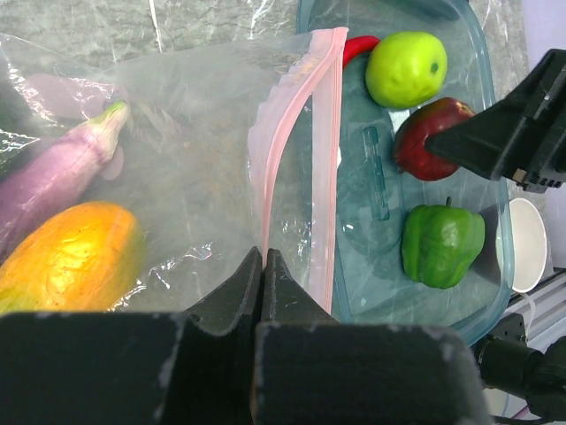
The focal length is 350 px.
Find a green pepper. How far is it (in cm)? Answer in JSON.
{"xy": [443, 236], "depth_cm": 36.2}
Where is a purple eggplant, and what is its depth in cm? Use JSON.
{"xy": [49, 185], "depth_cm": 22.7}
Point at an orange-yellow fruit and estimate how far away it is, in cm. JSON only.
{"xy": [80, 263], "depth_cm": 18.3}
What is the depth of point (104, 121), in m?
0.251
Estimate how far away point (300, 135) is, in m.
0.347
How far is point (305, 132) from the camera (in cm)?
34.9
